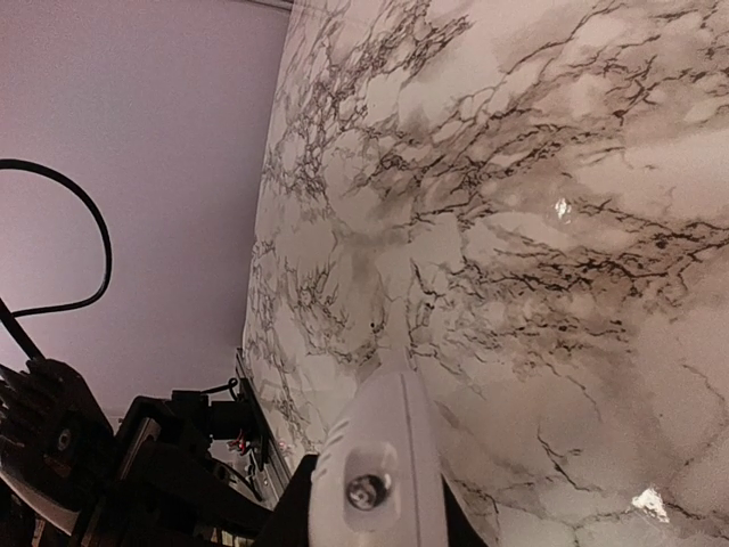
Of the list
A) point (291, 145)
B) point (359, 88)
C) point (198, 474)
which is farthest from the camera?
point (291, 145)

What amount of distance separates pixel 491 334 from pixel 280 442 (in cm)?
35.9

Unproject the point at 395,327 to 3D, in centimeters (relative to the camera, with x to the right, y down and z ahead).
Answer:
(2.3, 3.2, 22.1)

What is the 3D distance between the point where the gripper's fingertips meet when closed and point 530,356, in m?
0.07

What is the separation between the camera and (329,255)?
326 millimetres

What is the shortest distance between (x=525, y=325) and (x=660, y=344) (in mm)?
55

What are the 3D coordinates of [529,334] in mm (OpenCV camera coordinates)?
(64, 24, 134)

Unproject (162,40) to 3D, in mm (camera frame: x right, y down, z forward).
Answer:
(-381, -453, 619)

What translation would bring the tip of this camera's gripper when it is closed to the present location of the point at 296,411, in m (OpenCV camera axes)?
(-0.061, 0.091, 0.282)

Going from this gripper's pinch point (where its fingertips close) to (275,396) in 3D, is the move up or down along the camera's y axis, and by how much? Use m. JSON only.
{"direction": "down", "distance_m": 0.104}

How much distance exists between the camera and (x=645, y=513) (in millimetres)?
78

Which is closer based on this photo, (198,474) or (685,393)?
(685,393)

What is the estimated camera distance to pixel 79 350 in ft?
2.05

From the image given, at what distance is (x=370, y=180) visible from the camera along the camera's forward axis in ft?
0.87

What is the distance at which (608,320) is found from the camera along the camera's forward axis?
10.4cm

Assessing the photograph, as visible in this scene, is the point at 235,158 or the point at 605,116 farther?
the point at 235,158

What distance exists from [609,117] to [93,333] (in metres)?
0.82

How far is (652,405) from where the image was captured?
86 millimetres

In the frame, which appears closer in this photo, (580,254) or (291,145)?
(580,254)

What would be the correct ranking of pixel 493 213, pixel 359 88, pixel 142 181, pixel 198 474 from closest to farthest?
pixel 198 474 → pixel 493 213 → pixel 359 88 → pixel 142 181

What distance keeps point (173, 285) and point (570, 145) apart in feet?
2.34

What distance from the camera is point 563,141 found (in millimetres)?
123

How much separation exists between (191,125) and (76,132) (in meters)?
0.23

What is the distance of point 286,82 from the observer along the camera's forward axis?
0.58 meters

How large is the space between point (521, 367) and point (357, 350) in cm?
14.2

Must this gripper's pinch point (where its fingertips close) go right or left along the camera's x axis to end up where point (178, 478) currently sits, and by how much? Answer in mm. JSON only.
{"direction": "left", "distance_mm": 71}

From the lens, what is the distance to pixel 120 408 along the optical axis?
678 mm
